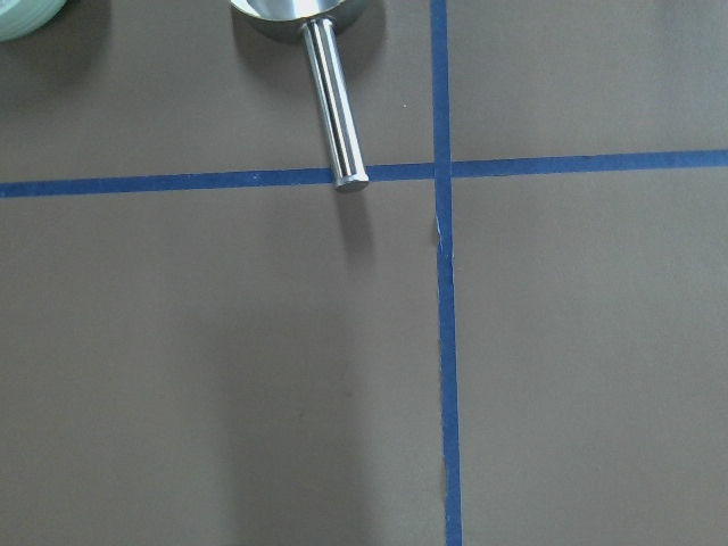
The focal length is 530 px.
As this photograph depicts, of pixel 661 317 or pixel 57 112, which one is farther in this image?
pixel 57 112

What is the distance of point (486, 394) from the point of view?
0.324 m

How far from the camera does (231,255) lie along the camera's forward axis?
0.336m

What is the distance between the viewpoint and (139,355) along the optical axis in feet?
1.114

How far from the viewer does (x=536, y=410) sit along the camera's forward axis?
0.322m

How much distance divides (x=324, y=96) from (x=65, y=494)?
0.302 m

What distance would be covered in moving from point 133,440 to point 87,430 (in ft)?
0.105

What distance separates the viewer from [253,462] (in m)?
0.334

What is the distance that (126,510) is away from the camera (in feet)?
1.113

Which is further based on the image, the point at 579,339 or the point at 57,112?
the point at 57,112

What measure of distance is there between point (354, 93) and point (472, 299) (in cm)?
14.9

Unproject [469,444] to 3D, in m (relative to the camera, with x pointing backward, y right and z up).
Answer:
(-0.324, 0.064, -0.107)

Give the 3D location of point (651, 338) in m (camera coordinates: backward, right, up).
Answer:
(-0.317, 0.173, -0.041)

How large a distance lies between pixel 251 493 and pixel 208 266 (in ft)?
0.481

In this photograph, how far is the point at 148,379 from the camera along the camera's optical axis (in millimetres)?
339

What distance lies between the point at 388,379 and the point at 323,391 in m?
0.042

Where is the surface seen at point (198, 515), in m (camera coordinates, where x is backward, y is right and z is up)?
(-0.336, -0.107, -0.156)

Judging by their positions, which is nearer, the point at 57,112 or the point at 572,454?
the point at 572,454

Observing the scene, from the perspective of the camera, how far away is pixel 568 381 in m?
0.320

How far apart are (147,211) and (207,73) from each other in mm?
97

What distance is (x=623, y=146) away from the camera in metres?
0.320
